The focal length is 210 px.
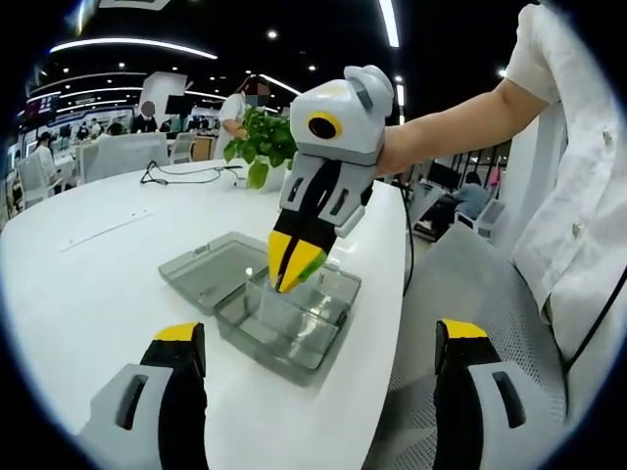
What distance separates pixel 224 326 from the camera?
0.172m

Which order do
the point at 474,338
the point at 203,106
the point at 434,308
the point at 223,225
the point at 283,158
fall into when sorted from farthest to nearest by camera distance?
1. the point at 203,106
2. the point at 283,158
3. the point at 223,225
4. the point at 434,308
5. the point at 474,338

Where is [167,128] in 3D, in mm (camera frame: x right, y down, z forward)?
(-2650, -1851, 2557)

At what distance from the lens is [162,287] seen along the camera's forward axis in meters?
0.221

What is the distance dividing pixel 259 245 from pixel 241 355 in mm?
187

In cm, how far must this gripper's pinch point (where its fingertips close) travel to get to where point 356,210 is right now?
9.6

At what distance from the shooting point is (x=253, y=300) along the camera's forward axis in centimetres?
22.8

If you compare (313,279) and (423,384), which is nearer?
(423,384)

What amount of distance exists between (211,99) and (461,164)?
6744 mm

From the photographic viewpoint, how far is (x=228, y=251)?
1.012 feet

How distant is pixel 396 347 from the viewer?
0.808 feet

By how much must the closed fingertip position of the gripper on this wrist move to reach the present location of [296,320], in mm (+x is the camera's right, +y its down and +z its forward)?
(-30, 47, 120)

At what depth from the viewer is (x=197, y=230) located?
37.8cm

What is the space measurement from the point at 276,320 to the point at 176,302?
13.5 cm

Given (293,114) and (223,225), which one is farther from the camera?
(223,225)

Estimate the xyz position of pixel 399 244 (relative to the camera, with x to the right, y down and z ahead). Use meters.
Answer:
(0.227, 0.029, 0.545)

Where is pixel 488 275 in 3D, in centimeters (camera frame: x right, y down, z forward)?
(23.6, 5.8, 20.9)

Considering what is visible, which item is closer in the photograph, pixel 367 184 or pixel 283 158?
pixel 367 184

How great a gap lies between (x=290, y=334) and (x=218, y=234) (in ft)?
0.865

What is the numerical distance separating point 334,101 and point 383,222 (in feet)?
2.007

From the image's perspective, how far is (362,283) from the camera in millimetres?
348

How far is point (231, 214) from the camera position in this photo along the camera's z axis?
0.483m

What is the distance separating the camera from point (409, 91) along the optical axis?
3.350 meters

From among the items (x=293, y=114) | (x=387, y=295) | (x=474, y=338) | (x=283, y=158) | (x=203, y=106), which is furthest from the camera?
(x=203, y=106)

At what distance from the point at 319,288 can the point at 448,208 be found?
2649mm

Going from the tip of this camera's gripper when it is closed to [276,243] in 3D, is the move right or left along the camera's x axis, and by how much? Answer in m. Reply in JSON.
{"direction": "left", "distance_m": 0.038}

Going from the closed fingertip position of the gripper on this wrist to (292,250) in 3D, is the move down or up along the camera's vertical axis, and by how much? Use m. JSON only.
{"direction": "up", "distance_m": 0.045}
